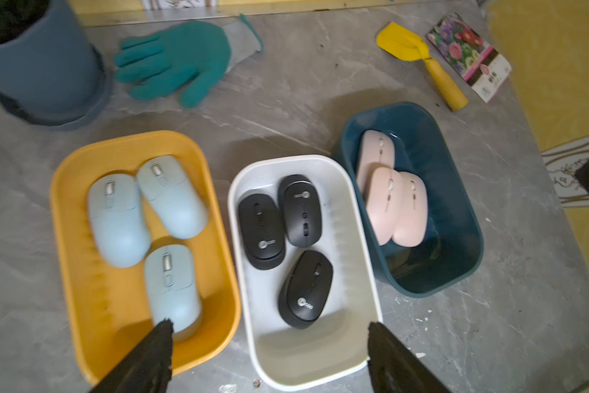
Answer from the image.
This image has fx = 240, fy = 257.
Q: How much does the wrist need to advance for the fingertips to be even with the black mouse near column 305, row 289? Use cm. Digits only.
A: 17.2
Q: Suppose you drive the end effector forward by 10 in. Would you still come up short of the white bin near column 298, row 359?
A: no
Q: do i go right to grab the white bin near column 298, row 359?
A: yes
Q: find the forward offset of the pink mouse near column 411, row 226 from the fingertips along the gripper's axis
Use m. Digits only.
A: 0.248
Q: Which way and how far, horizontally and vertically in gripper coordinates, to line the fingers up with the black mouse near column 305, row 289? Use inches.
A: 2.1 to the right, 6.1 down
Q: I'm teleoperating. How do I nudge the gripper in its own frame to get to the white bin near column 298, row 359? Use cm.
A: 4.2 to the right, 22.2 down, 12.6 forward
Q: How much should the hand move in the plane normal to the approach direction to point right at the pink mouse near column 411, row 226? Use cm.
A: 22.2 to the right, 11.2 down
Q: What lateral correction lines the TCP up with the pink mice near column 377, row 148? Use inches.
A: 6.9 to the right
